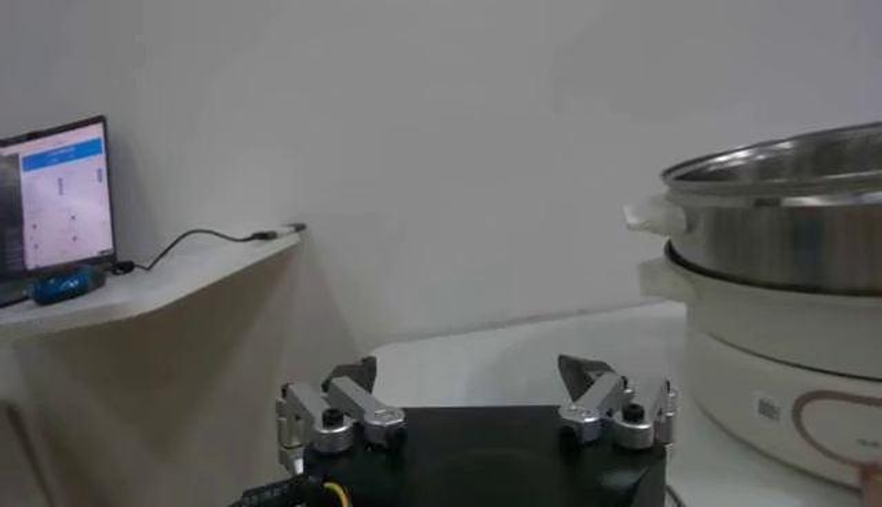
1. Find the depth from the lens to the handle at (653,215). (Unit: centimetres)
Its depth is about 38.0 cm.
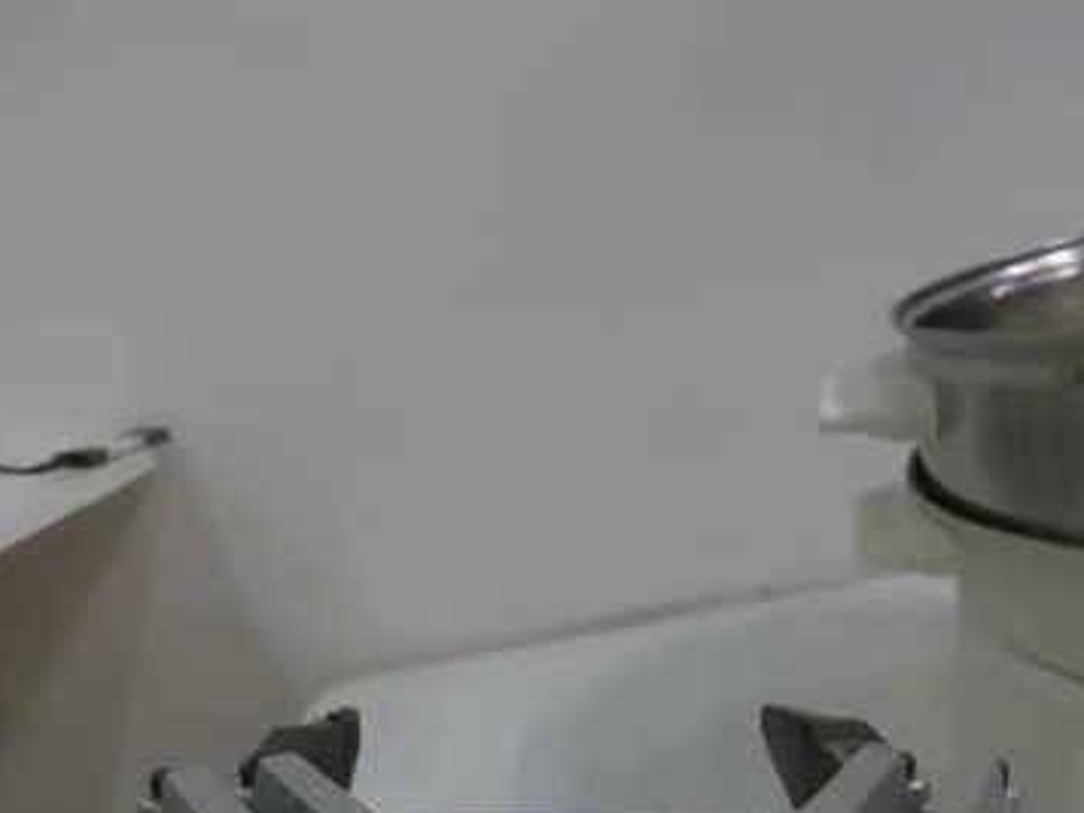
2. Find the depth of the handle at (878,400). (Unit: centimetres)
Its depth is about 40.7 cm.
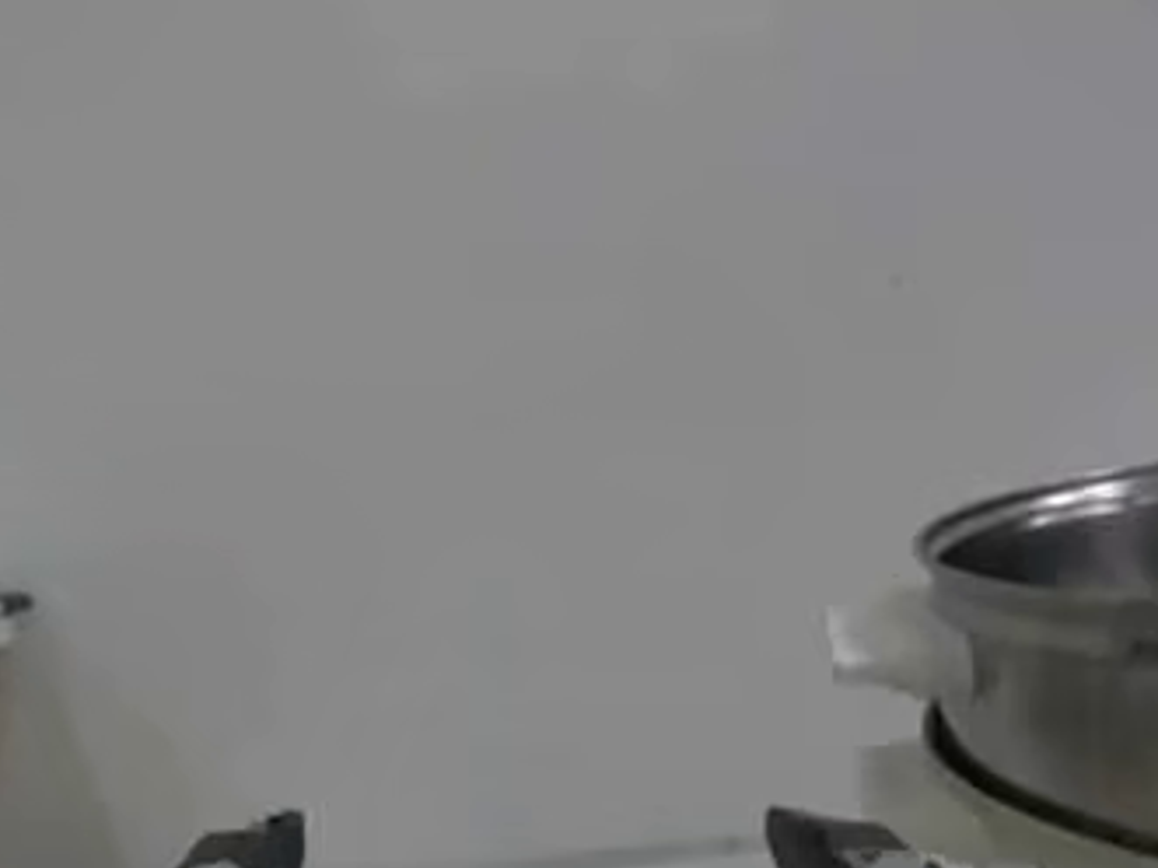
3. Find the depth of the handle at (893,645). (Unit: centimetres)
Its depth is about 39.6 cm.
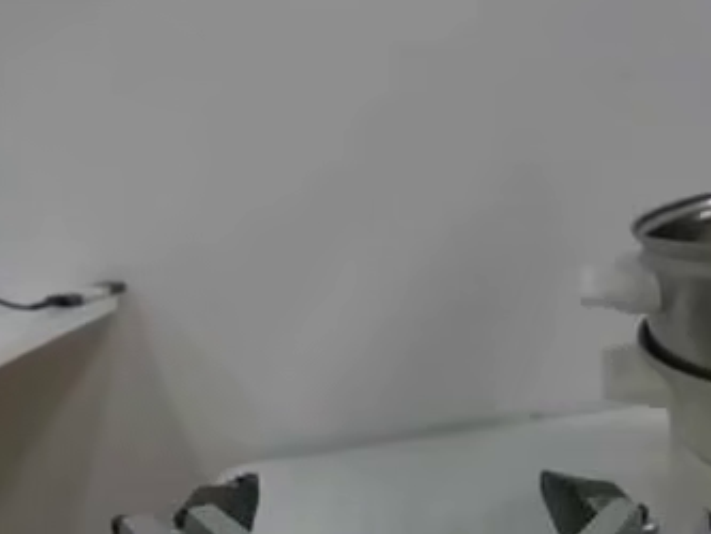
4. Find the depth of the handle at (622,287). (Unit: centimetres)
Its depth is about 41.6 cm.
